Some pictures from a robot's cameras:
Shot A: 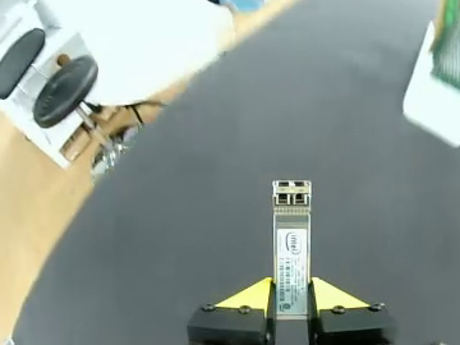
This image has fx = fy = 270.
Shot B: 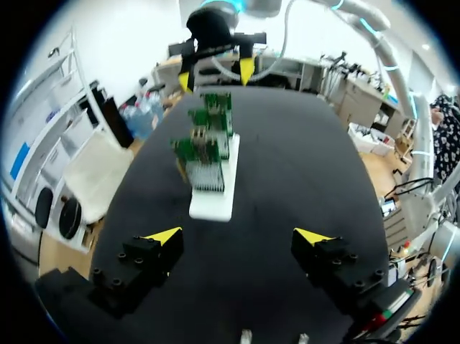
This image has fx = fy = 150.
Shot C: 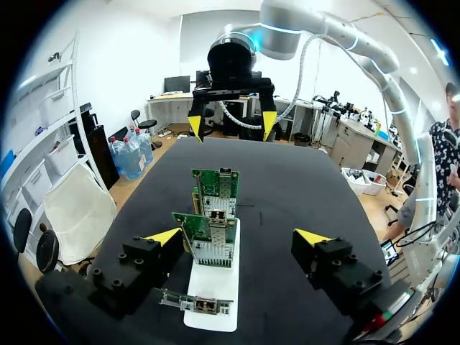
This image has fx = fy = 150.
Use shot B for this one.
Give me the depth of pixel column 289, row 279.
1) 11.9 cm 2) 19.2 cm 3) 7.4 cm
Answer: 2) 19.2 cm
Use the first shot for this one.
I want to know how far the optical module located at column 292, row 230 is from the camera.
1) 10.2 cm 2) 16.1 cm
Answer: 1) 10.2 cm
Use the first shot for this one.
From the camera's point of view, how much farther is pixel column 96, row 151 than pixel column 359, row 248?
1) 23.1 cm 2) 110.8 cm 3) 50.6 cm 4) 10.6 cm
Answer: 2) 110.8 cm
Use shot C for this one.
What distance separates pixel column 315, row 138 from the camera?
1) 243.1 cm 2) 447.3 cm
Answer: 1) 243.1 cm
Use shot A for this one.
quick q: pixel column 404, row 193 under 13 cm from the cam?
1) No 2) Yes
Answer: 1) No
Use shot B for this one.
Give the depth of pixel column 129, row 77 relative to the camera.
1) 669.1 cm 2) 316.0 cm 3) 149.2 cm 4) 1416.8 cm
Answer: 3) 149.2 cm
